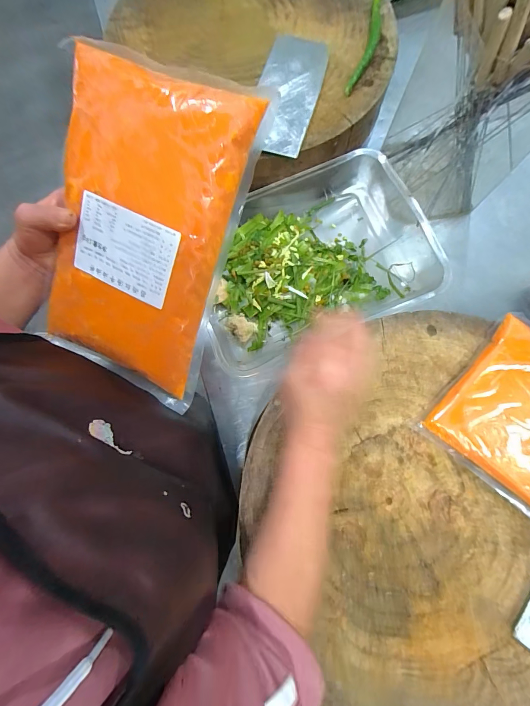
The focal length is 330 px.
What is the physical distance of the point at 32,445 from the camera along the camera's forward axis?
182 mm

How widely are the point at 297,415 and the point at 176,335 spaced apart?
0.138 m

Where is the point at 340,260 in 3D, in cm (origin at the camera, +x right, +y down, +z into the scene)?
(11.6, -14.5, 51.3)

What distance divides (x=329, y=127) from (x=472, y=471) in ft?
1.589

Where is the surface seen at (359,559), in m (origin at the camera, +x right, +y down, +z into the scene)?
(0.100, 0.222, 0.363)

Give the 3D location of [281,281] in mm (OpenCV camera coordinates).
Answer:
(25, -111, 503)

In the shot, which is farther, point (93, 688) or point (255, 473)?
point (255, 473)

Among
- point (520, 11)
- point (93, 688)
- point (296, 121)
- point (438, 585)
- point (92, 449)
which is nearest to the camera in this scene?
point (93, 688)

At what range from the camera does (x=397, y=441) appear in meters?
0.388

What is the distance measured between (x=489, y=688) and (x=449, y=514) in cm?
15.7

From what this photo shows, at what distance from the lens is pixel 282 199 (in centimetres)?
55.2

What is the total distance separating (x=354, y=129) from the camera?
48.9cm

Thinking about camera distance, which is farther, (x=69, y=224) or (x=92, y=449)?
(x=69, y=224)

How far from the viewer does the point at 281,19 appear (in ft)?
1.669

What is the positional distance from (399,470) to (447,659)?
18.2cm

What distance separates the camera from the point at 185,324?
0.303m

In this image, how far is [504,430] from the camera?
363 mm

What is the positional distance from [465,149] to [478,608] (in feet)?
1.792

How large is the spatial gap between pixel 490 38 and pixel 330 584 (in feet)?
1.808

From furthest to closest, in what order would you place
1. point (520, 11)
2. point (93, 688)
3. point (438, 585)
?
point (438, 585) > point (520, 11) > point (93, 688)

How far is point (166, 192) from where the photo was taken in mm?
256

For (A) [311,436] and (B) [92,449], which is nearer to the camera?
(B) [92,449]

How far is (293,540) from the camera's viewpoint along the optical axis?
11.71 inches
